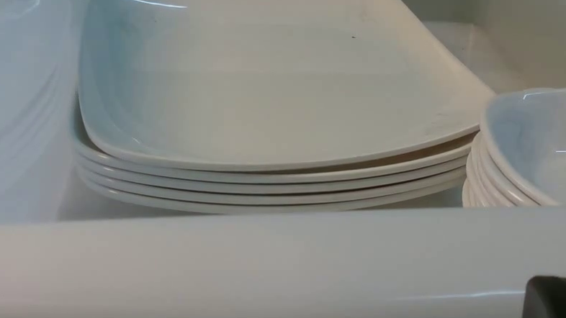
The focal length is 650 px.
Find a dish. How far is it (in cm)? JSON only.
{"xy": [204, 57], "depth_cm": 45.6}
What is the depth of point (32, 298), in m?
0.127
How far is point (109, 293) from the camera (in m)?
0.129
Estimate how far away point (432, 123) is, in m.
0.393
